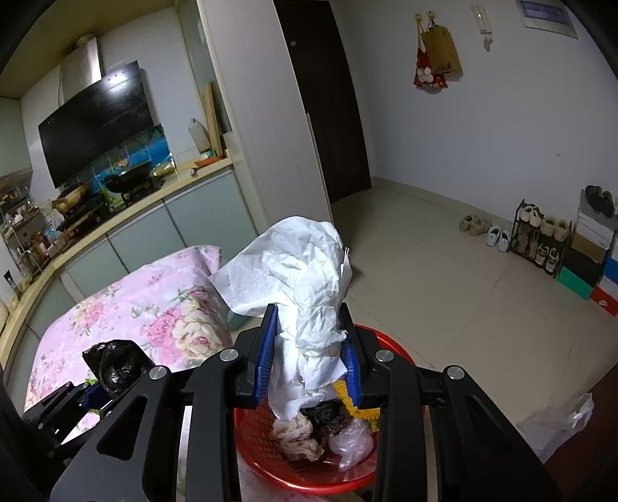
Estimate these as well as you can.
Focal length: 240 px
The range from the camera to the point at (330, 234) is 104 millimeters.
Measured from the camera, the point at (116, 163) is 1123 millimeters away.
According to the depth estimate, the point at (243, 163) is 882 millimeters from the camera.
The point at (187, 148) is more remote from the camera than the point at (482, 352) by 635 millimeters.
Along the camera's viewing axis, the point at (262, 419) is 235 millimeters out.
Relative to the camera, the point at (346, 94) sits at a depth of 1773 millimeters.
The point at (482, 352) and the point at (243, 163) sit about 1254 millimeters from each other.
